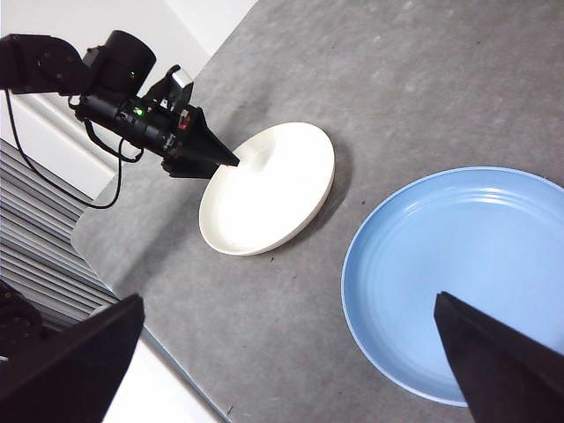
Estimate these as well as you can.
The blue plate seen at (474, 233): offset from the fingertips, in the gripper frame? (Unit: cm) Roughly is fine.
Right: 16 centimeters, down: 7 centimeters, forward: 21 centimeters.
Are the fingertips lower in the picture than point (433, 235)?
Yes.
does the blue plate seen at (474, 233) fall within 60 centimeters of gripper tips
Yes.
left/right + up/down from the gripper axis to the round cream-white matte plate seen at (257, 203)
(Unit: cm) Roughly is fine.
Left: 4 centimeters, down: 10 centimeters.
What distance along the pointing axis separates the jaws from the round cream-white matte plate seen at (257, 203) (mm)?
Approximately 378 millimeters.
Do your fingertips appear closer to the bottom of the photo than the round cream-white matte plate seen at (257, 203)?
Yes.
